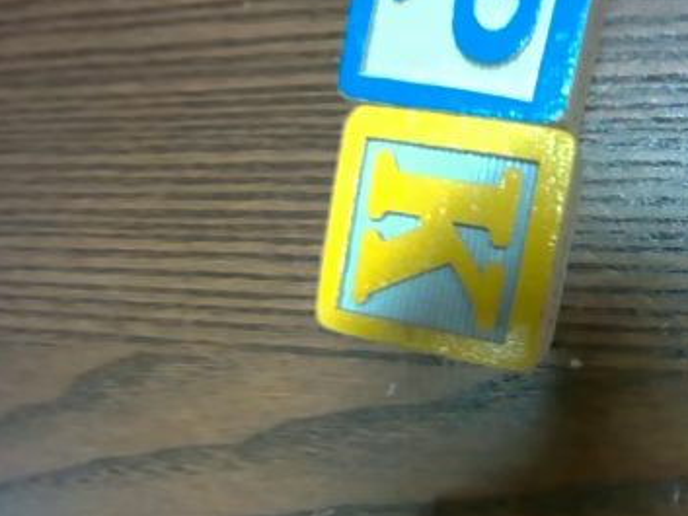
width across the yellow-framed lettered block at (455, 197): 3.1 cm
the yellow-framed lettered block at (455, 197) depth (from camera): 7.9 cm
